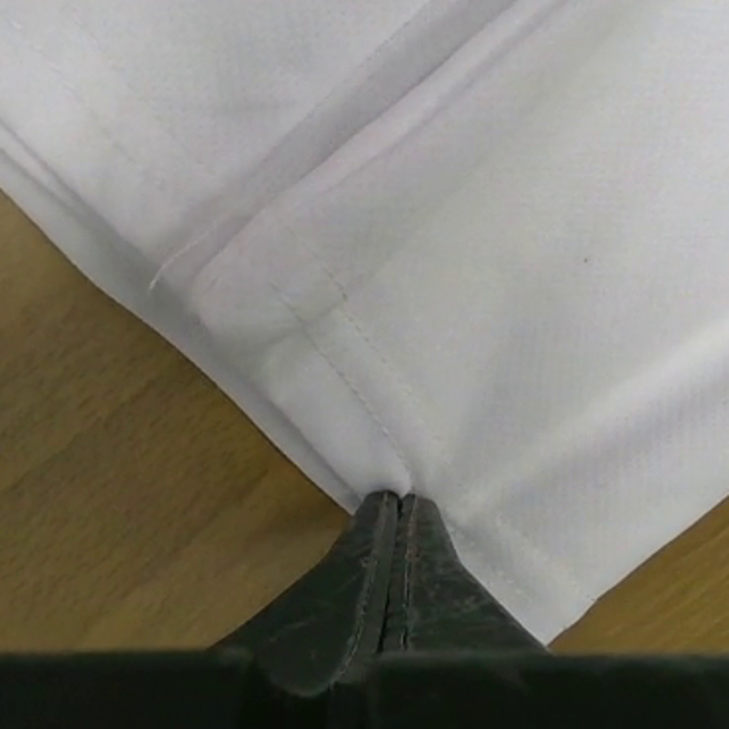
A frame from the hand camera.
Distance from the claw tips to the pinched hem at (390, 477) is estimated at 7 millimetres.
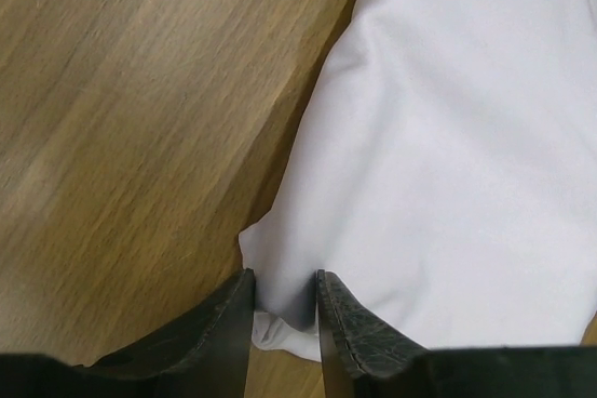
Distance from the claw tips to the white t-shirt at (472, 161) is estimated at 103 millimetres.
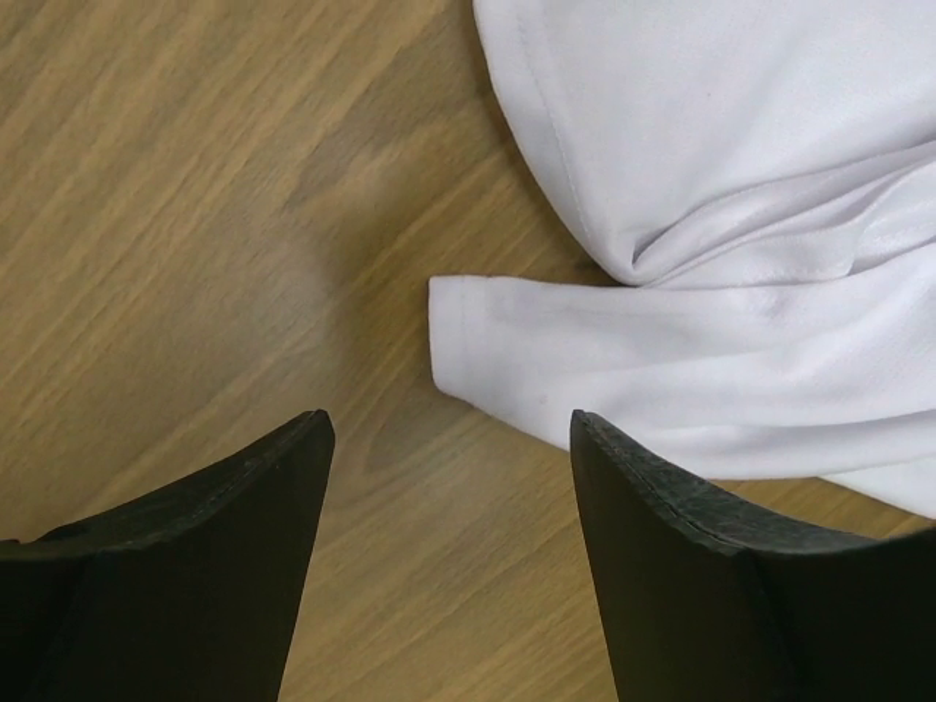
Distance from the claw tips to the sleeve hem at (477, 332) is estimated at 38 millimetres.
